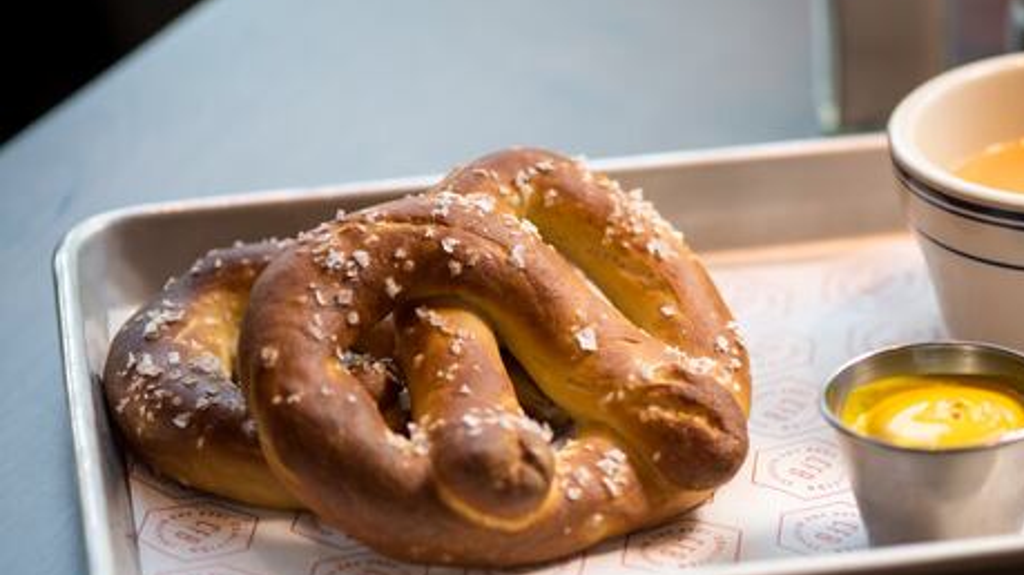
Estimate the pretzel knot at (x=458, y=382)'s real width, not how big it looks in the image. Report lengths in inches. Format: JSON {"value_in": 5.0}
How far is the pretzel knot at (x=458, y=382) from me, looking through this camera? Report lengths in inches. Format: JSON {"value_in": 29.6}
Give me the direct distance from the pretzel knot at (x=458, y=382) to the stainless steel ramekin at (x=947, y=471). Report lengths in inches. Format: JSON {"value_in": 4.9}
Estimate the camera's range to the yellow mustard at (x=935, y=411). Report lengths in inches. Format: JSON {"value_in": 29.5}
